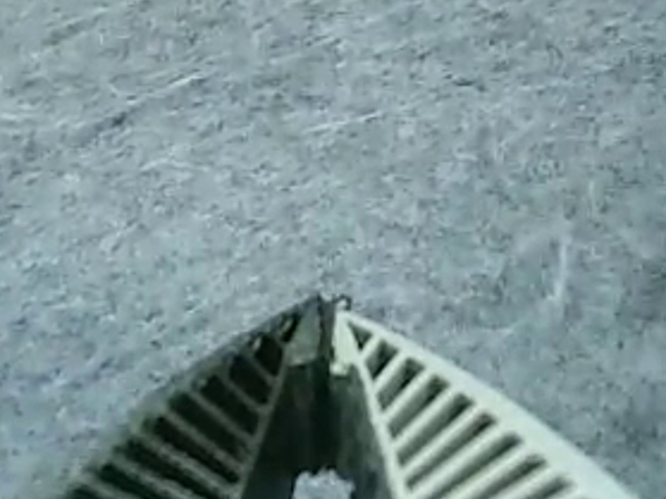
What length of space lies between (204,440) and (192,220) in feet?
0.363

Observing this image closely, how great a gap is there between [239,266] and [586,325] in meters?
0.066

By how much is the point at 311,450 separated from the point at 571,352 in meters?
0.078

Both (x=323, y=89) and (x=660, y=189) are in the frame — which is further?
(x=323, y=89)

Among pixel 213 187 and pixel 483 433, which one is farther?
pixel 213 187

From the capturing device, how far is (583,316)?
7.48 inches

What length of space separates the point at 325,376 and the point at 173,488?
2.9 centimetres

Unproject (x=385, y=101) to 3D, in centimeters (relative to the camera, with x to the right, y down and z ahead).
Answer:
(1.1, -3.0, 21.5)

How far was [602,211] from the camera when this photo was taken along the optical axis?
197mm

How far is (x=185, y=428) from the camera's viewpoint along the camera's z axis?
0.106m

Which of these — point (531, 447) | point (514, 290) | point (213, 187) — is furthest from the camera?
point (213, 187)

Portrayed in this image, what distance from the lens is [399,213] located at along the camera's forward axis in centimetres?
20.5

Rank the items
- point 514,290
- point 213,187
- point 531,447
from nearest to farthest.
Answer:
point 531,447 < point 514,290 < point 213,187

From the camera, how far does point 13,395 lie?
20.5cm

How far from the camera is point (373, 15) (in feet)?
0.735

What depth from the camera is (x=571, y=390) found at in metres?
0.186

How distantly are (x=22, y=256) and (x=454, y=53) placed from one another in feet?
0.312

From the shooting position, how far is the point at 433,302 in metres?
0.197

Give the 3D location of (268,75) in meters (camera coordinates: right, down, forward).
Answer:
(-0.013, -0.036, 0.223)

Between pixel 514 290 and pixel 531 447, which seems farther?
pixel 514 290

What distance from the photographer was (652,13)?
0.697 ft

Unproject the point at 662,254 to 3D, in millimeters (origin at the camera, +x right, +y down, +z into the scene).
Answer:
(59, 1, 192)

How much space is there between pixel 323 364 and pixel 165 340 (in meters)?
0.084
